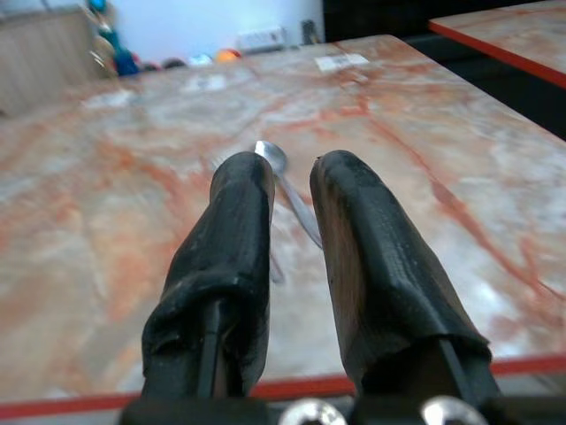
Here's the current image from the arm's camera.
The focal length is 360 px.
Is point (217, 197) at less than 6 in from the camera?
A. No
B. Yes
B

Is point (432, 100) at less than 8.5 in from the camera?
A. No
B. Yes
A

Is point (224, 190) at less than 1.2 in from the camera?
A. No
B. Yes
A

Is point (45, 173) at less than 13 in from the camera?
A. Yes
B. No
B

Is point (76, 279) at less than 30 in from the camera?
A. No
B. Yes
B

Is point (93, 151) at less than 46 in from the camera?
A. No
B. Yes
B

